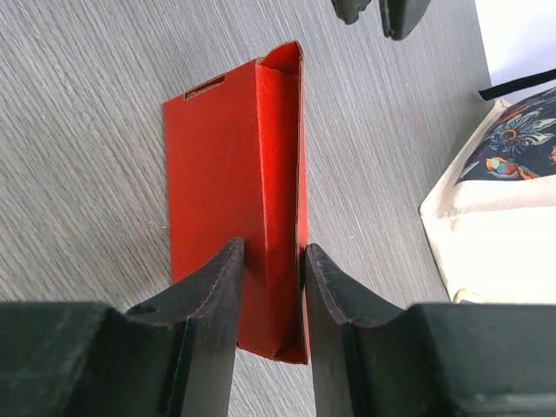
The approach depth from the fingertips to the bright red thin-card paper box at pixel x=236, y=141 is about 0.04m.
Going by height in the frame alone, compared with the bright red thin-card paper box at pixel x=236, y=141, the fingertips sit lower.
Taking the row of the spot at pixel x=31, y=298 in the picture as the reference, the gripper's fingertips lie above it.
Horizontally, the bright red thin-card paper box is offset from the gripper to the left.
